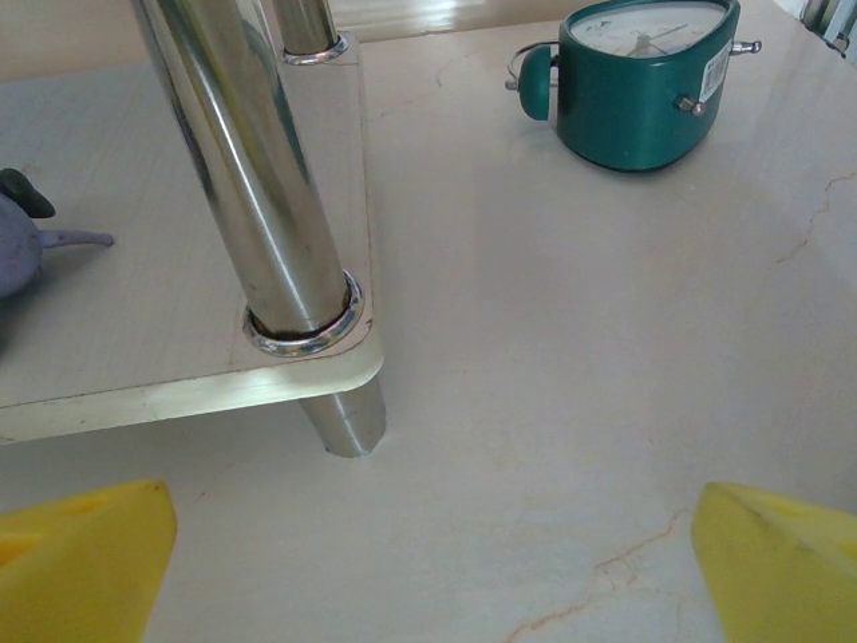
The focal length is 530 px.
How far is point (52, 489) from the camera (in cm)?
18.3
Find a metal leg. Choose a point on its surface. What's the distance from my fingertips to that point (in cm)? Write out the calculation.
Where the fingertips would meet: at (433, 509), depth: about 9.4 cm
Metal leg: at (350, 421), depth: about 16.5 cm
Forward = object depth - fingertip depth = 16.5 - 9.4 = 7.1 cm
Right of the fingertips: about -2.5 cm
Down from the fingertips: about -0.2 cm
Straight-line distance = sqrt(forward^2 + right^2 + down^2) = sqrt(7.1^2 + (-2.5)^2 + (-0.2)^2) = 7.5 cm
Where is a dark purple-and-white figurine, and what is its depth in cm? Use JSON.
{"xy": [22, 204], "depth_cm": 14.7}
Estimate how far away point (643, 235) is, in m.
0.234
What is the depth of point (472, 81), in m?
0.341
